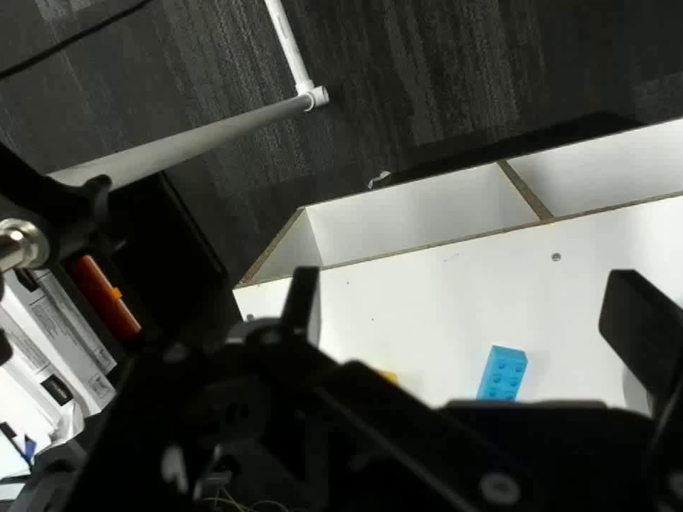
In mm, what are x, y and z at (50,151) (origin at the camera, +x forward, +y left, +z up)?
(1381, 746, 270)

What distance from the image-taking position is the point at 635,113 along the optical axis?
44.67 inches

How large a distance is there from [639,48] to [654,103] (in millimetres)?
125

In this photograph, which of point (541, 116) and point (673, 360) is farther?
point (541, 116)

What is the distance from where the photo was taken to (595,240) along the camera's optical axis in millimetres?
450

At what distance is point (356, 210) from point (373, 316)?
0.281 metres

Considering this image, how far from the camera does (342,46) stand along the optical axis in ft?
3.849

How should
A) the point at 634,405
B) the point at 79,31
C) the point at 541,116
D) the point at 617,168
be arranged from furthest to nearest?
the point at 79,31 → the point at 541,116 → the point at 617,168 → the point at 634,405

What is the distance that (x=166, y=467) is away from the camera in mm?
80

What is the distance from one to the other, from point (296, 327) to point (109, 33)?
135.1cm

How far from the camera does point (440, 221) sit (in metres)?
0.730

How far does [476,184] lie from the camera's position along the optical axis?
713 millimetres

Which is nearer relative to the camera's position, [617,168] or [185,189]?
[617,168]

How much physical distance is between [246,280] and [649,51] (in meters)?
1.037

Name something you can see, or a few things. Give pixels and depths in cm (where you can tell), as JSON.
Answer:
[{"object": "yellow block", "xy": [389, 375]}, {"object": "blue block", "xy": [504, 374], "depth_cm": 48.6}]

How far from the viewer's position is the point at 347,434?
8.8cm

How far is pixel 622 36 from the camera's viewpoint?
1.081 metres

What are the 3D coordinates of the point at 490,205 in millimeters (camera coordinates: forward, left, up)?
(711, -205, 69)
